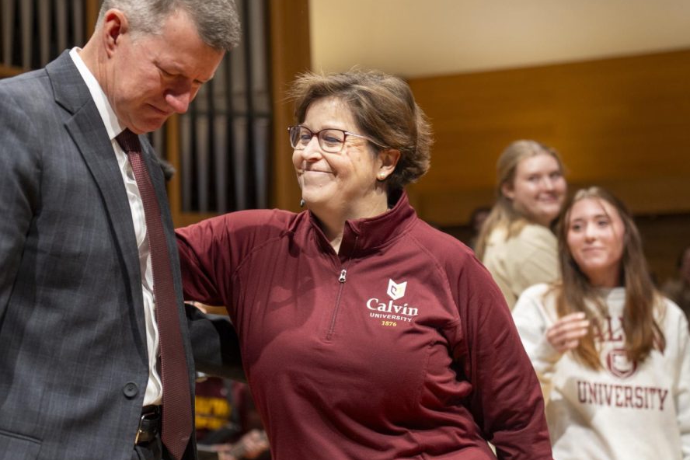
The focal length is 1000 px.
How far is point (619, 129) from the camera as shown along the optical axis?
7.40 m

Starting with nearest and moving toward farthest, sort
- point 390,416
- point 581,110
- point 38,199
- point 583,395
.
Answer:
1. point 38,199
2. point 390,416
3. point 583,395
4. point 581,110

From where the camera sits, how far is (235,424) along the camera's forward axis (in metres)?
4.37

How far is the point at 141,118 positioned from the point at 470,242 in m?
5.18

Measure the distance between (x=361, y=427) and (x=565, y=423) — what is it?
130 centimetres

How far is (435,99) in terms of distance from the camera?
7754mm

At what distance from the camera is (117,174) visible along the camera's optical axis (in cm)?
162

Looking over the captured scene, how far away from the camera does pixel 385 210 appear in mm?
2122

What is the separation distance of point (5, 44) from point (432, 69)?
4049 mm

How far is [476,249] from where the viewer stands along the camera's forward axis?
378 centimetres

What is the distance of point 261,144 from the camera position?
4.75m

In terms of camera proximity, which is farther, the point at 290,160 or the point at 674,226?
the point at 674,226

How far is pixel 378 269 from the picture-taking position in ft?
6.61

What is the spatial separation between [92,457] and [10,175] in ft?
1.45

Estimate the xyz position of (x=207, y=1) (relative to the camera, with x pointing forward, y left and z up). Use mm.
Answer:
(1617, 223, 372)

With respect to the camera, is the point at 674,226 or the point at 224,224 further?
the point at 674,226

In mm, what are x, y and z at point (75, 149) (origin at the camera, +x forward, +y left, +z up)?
(1567, 426, 127)

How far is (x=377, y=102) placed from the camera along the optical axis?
2.05 metres

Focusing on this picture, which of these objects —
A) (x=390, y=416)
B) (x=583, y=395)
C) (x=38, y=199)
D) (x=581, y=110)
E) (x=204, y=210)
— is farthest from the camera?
(x=581, y=110)

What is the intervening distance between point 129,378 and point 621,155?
635cm

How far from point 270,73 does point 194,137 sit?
0.48 metres

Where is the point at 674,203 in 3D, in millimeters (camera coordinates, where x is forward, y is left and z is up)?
(7424, -2410, 192)

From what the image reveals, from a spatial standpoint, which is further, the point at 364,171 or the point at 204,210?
the point at 204,210
